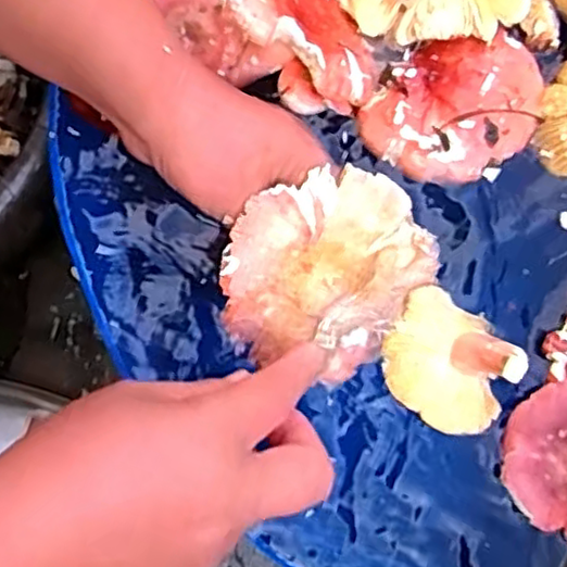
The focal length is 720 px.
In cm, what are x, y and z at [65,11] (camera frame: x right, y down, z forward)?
(-9.3, -11.6, 30.0)

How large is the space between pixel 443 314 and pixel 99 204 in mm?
185

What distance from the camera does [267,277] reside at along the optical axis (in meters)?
0.36

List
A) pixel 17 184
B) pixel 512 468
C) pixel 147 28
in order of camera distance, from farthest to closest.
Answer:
pixel 17 184
pixel 512 468
pixel 147 28

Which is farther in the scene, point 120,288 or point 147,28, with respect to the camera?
point 120,288

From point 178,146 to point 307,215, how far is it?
7.4 cm

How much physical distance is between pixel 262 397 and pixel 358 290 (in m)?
0.09

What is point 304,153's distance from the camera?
371 mm

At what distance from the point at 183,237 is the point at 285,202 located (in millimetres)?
57

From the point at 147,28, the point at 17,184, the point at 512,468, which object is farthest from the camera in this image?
the point at 17,184

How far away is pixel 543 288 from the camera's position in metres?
0.38

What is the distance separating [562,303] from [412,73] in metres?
0.14

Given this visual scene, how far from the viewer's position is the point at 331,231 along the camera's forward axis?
0.37m

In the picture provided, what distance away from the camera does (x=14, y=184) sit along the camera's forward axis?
0.43 m

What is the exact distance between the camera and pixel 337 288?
382mm

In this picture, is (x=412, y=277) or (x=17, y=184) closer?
(x=412, y=277)

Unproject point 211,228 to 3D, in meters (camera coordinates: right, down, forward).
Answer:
(-0.038, -0.029, 0.376)

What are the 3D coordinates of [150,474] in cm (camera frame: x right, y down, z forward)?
(-4.8, 6.8, 26.8)

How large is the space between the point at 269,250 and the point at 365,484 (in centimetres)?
12.1

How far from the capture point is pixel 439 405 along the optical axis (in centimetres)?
36.1

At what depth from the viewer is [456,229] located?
378 mm

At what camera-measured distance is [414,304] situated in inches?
14.56
